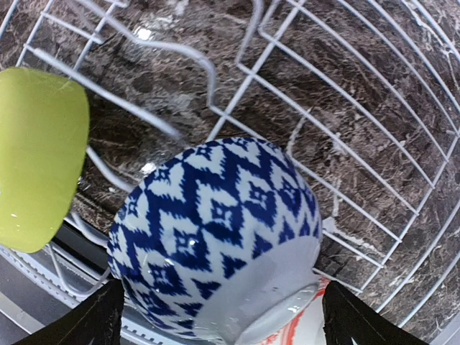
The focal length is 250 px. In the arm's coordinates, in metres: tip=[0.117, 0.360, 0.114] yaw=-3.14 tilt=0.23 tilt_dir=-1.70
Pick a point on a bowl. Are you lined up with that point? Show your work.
Bowl: at (214, 240)
Going straight down, the gripper lands at: (224, 298)
Offset right in the picture ≈ -0.004 m
Offset up in the picture ≈ 0.036 m
Picture right, in the arm's axes = (cos(yaw), sin(yaw)) = (cos(-3.14), sin(-3.14)) = (-1.000, -0.002)
Picture up, in the arm's axes = (-sin(yaw), cos(yaw)) = (0.002, -1.000)
Move = offset right · picture right + offset up · picture up = -0.004 · (-1.000, -0.002) + 0.036 · (0.002, -1.000) = (0.004, -0.036) m
New position = tip + move = (0.117, 0.360) + (0.004, -0.036) = (0.121, 0.324) m
Length of the move = √(0.004² + (-0.036)²) = 0.036 m
Lined up (within 0.02 m)? 0.036 ≥ 0.02, so no
